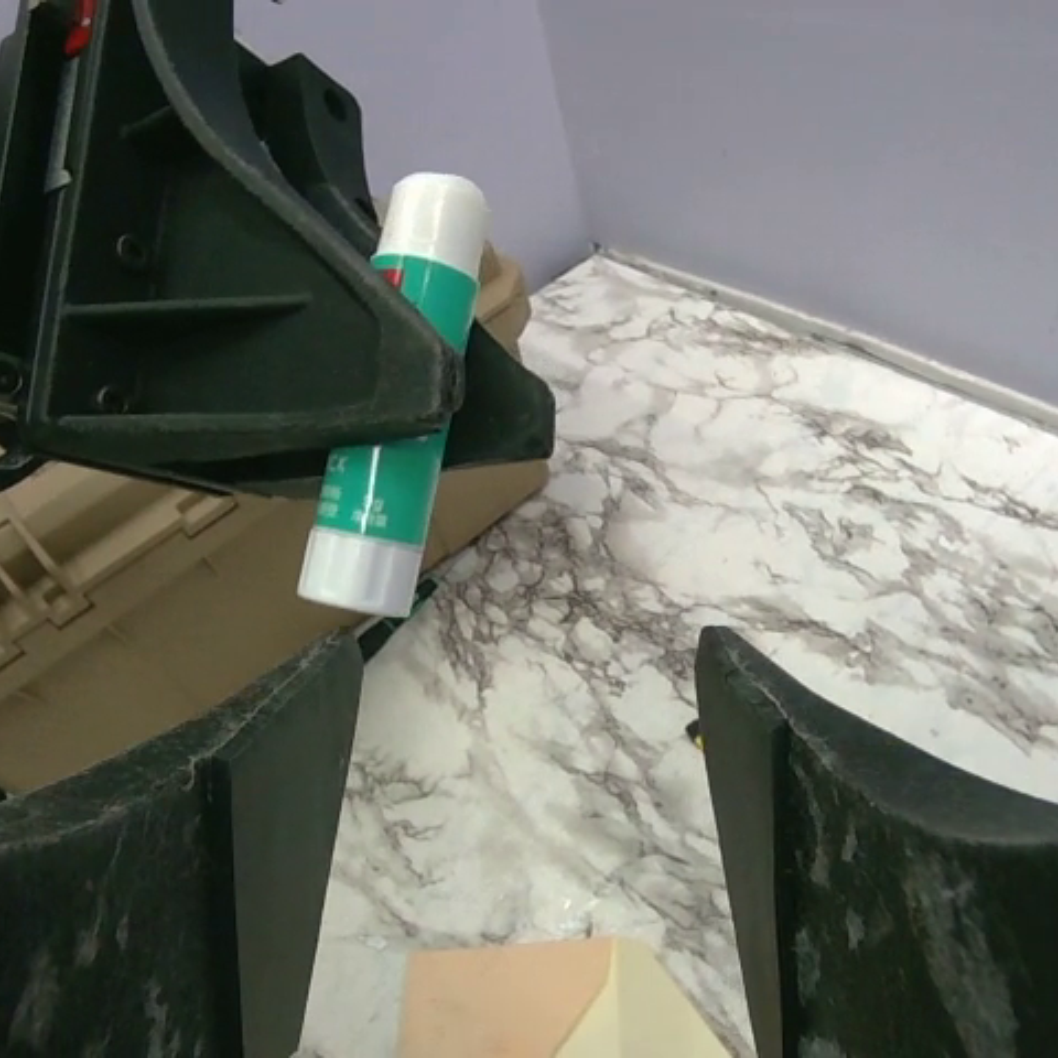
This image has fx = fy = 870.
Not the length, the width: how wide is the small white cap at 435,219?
0.017 m.
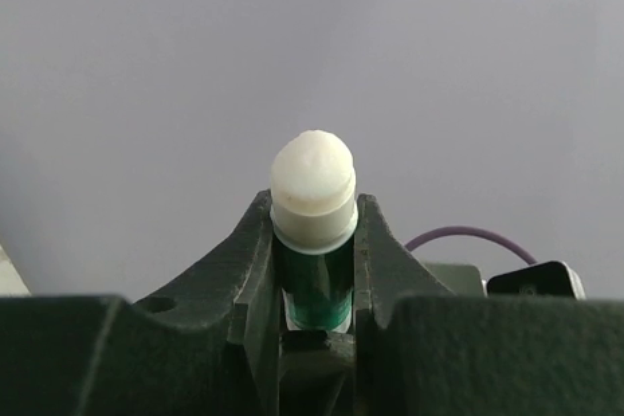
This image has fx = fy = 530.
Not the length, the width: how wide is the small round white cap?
0.017 m.
